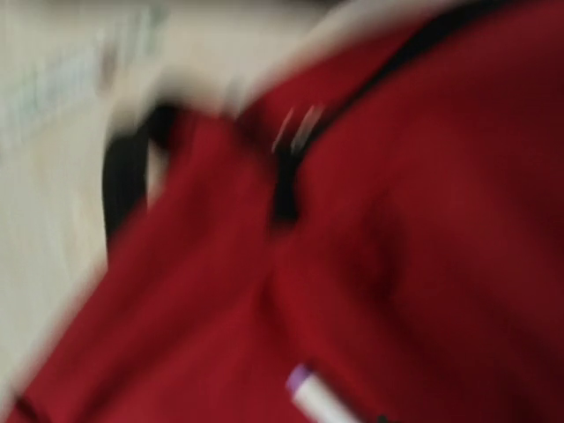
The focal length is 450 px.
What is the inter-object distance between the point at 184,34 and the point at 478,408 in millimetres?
260

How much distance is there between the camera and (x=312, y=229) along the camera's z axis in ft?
0.577

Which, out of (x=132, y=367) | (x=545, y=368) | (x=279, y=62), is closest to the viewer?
(x=545, y=368)

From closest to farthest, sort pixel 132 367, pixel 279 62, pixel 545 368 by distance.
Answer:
pixel 545 368, pixel 132 367, pixel 279 62

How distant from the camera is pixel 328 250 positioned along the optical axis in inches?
6.76

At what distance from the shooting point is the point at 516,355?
0.484 feet

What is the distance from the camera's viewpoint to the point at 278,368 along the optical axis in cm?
16.4

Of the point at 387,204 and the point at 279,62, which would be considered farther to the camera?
the point at 279,62

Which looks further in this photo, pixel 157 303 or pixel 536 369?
pixel 157 303

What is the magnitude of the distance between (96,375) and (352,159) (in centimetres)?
14.2

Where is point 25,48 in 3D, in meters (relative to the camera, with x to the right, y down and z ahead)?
(-0.185, -0.120, 0.293)

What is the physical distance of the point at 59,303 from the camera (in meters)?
0.240

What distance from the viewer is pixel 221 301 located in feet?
0.596

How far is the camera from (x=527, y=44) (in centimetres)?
14.7

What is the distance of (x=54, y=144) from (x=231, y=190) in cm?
14.6

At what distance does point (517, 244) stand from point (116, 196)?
177 mm

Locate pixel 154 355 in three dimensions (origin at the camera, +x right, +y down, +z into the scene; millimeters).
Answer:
(-51, 60, 179)

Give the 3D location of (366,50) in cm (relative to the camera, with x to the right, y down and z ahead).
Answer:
(3.6, -6.5, 17.5)

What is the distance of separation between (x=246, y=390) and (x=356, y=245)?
7.1cm

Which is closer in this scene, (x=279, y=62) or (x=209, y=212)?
(x=209, y=212)

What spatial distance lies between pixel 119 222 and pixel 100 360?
0.065 meters

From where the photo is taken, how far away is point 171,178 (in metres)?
0.190

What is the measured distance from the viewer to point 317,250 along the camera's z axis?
17.3cm
